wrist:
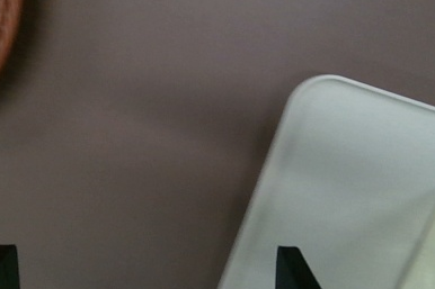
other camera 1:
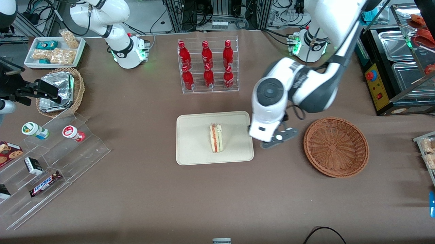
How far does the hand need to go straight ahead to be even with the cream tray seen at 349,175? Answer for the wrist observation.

212 mm

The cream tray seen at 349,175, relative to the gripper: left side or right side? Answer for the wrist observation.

Right

